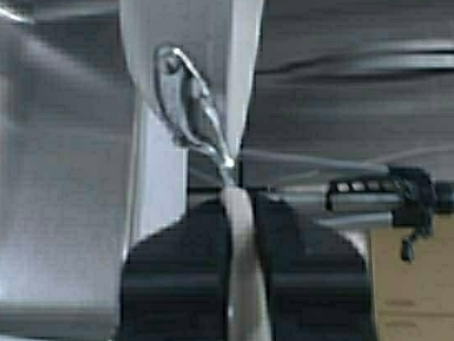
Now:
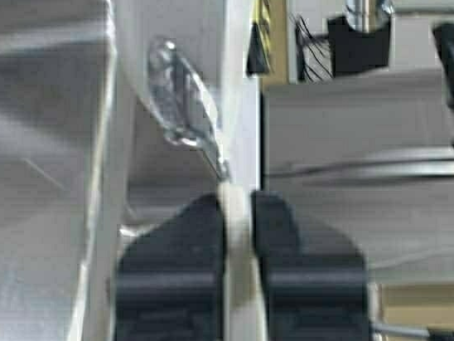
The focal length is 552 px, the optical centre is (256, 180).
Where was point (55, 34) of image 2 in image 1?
out of view
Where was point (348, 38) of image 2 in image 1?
out of view
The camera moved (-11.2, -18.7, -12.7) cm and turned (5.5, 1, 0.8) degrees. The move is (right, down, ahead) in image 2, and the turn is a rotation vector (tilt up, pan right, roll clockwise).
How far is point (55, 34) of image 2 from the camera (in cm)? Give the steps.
Same point in image 1: out of view, so can't triangulate
Depth by eye ~ 38.7 cm
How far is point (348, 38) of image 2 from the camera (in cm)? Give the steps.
Same point in image 1: out of view, so can't triangulate
Depth by eye ~ 284.3 cm
